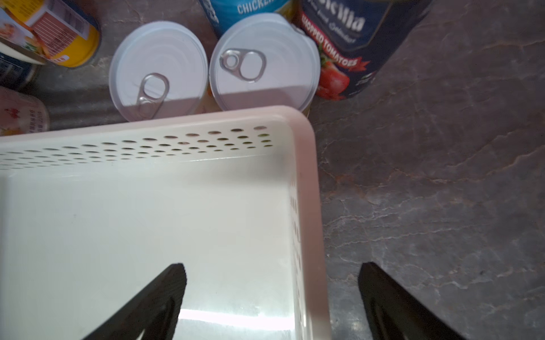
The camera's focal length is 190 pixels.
Say how far the tool tip is from the blue can at pixel [226, 12]. I need it in inches. 6.3 inches
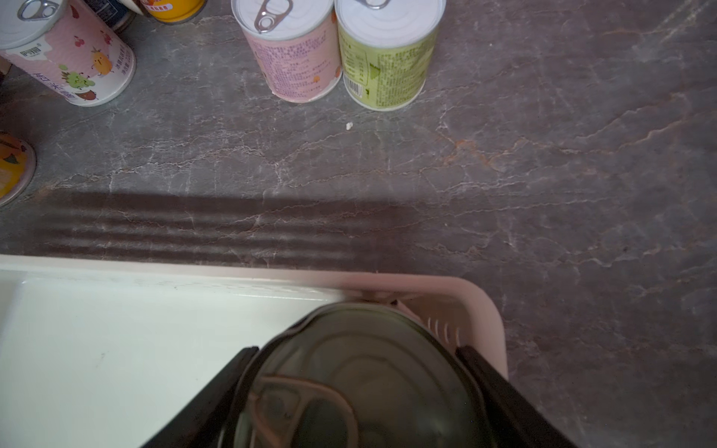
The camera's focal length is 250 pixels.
Say how far the tool tip is from the pink tin at pixel [289, 30]. I need it in inches. 7.6 inches
